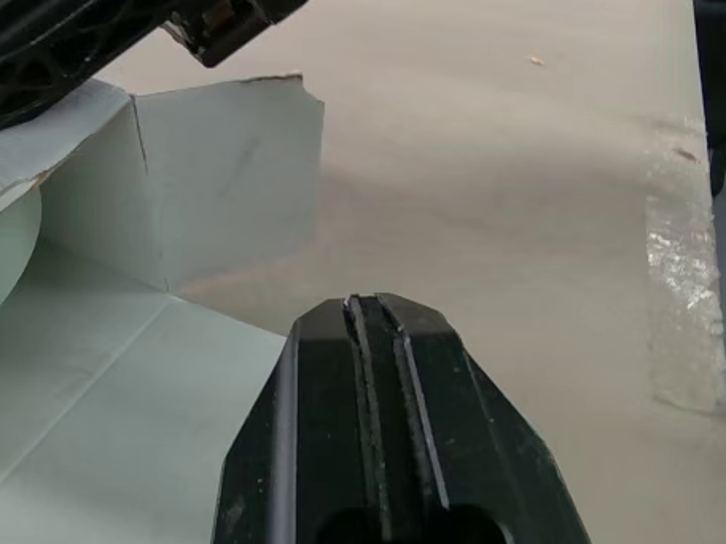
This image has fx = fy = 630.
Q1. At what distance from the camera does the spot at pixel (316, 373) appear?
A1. Roughly 6.8 cm.

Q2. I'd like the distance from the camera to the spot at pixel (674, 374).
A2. Roughly 21.8 cm.

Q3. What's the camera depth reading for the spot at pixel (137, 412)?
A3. Roughly 18.3 cm.

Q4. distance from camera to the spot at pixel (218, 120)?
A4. Roughly 18.2 cm.

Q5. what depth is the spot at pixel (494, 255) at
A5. Roughly 25.1 cm.

